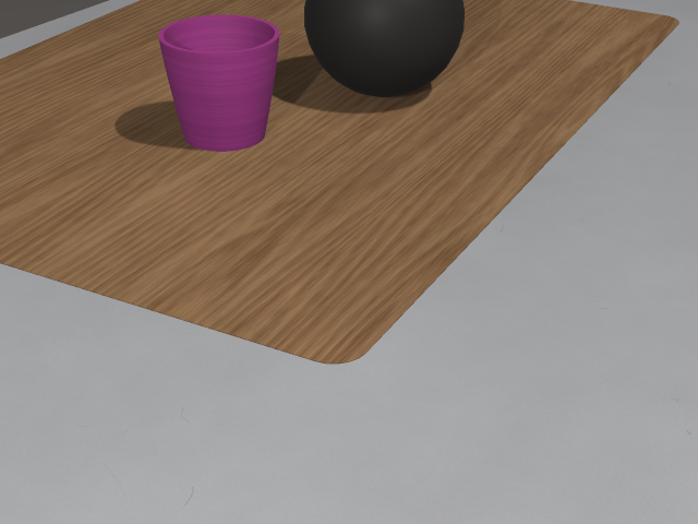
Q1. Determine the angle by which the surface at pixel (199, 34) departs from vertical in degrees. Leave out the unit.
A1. 8

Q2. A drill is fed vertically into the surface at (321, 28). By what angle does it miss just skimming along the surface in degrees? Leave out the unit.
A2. 0

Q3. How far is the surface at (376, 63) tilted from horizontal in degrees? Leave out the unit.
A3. 75

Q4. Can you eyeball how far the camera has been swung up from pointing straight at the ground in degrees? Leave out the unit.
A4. 61

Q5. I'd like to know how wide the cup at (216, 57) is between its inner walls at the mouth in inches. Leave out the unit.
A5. 1.6

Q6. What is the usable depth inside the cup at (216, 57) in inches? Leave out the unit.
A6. 1.3

